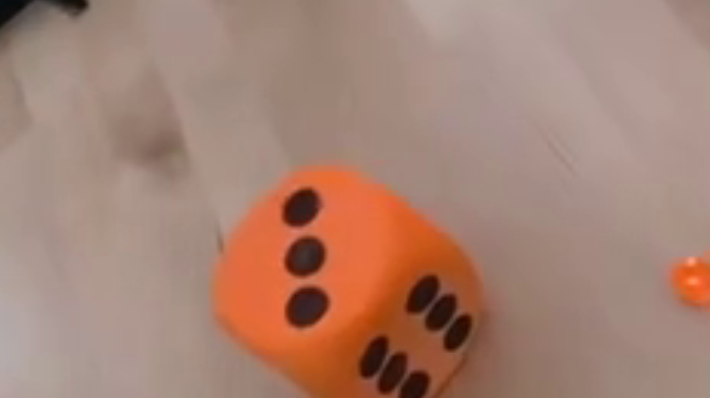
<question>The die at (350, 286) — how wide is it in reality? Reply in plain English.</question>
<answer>Maybe 4.2 inches.</answer>
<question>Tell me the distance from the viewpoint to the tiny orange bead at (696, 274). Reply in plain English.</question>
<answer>It's about 14.8 inches away.</answer>
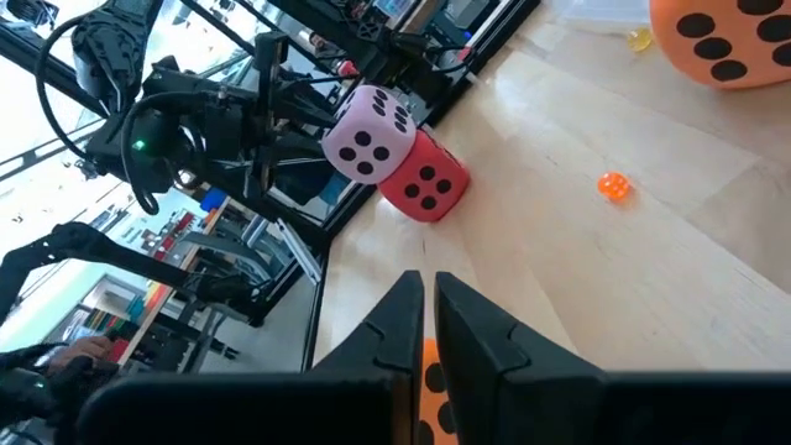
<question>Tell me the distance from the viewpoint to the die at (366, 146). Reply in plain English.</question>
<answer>It's about 16.8 inches away.</answer>
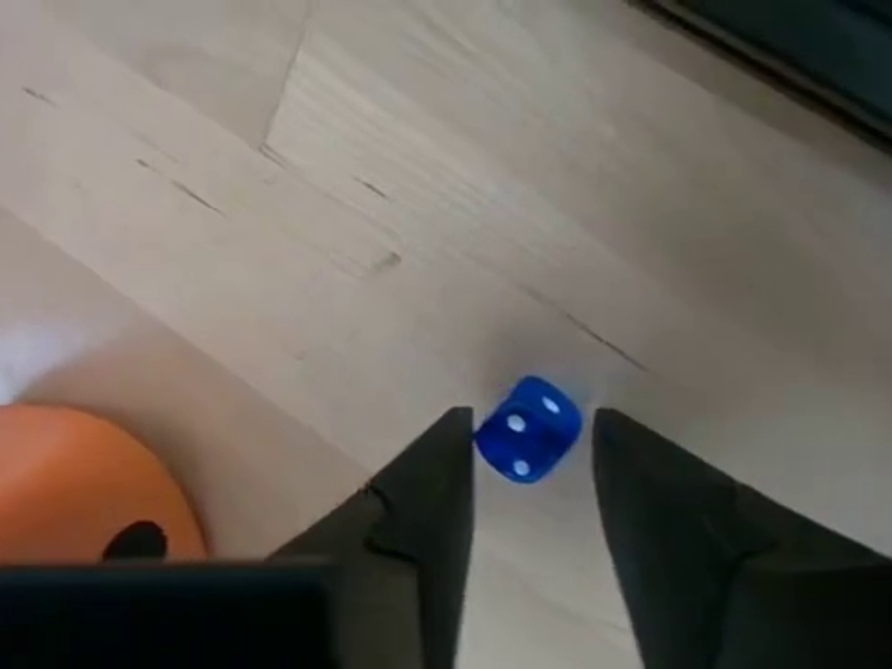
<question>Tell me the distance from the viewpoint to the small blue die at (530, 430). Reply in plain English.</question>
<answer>It's about 4.0 inches away.</answer>
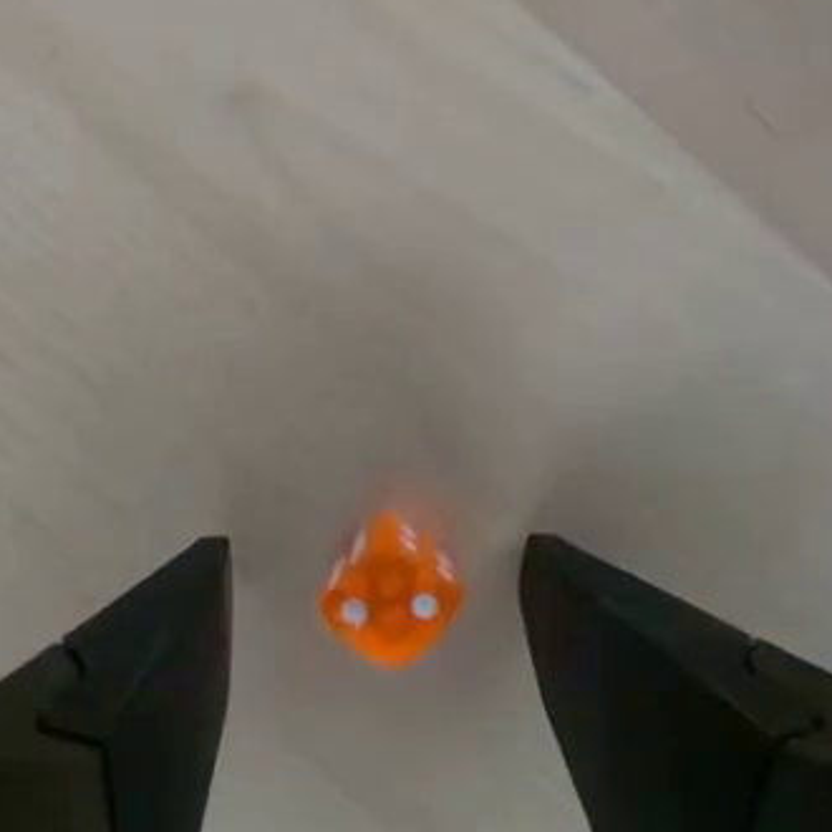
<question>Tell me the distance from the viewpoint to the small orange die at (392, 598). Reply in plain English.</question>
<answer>It's about 4.0 inches away.</answer>
